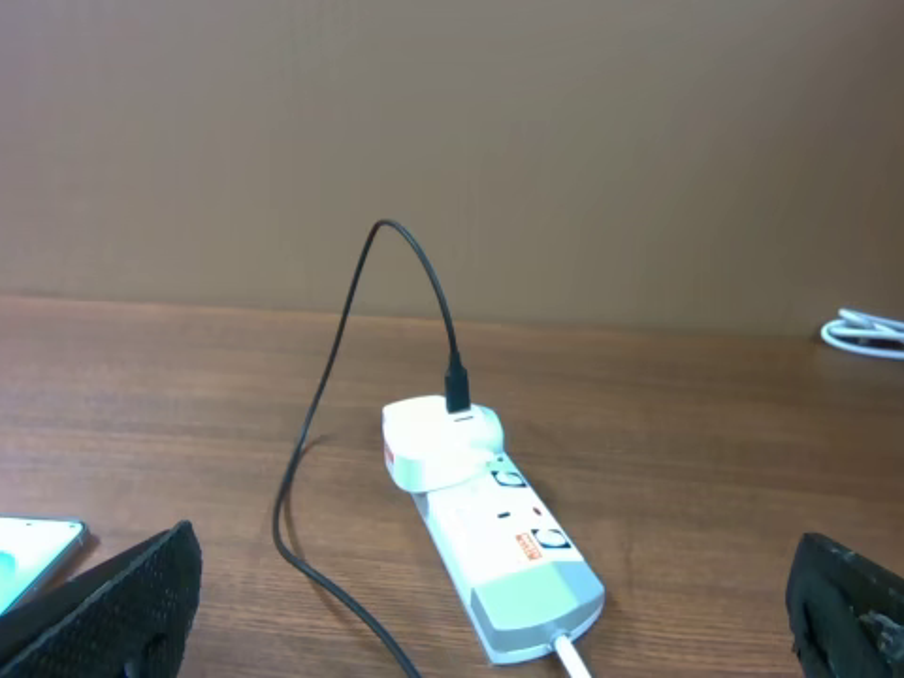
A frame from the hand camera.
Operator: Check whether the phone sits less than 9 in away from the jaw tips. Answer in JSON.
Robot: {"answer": false}
